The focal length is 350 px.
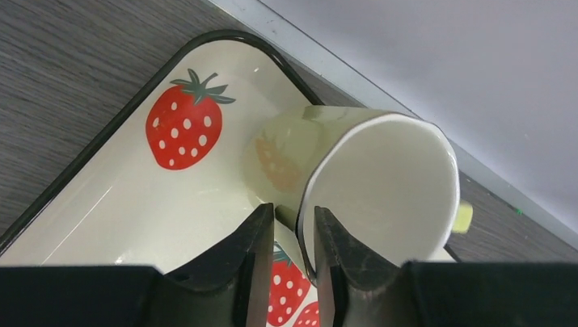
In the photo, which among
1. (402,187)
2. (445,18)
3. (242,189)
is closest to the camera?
(402,187)

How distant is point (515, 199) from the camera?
0.402 metres

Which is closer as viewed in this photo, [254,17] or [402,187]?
[402,187]

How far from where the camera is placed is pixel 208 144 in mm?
221

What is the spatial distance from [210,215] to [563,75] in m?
0.233

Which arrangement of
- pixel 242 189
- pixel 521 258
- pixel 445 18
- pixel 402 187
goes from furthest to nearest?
pixel 521 258 > pixel 242 189 > pixel 445 18 > pixel 402 187

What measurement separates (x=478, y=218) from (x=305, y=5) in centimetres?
28.6

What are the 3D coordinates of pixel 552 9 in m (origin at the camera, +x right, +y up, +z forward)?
(0.128, 0.075, 0.166)

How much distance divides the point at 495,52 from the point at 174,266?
0.779 ft

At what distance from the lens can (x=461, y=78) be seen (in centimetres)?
24.7

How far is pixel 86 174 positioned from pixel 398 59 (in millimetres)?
218

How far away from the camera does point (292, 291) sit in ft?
0.850

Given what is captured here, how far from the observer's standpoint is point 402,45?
24.0 centimetres

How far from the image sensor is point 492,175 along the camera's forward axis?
0.380m

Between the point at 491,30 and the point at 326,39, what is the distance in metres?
0.112

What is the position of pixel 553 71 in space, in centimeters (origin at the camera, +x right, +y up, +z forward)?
(15.9, 5.6, 20.4)

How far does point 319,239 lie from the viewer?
0.105 metres

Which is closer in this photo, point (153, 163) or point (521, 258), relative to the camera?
point (153, 163)

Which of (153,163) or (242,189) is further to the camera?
(242,189)

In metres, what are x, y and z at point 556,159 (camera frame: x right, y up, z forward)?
(0.240, 0.004, 0.303)

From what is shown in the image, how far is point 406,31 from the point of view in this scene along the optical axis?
0.735ft

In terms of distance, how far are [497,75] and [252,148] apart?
0.559 feet

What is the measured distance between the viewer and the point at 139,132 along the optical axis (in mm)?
199
